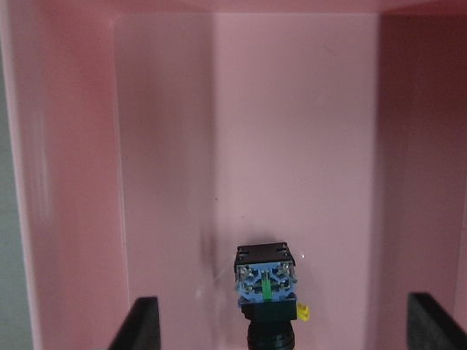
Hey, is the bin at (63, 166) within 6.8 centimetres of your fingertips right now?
no
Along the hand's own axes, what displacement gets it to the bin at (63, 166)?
9.4 centimetres left, then 5.2 centimetres up, then 2.2 centimetres forward
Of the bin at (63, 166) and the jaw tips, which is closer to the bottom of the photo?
the jaw tips
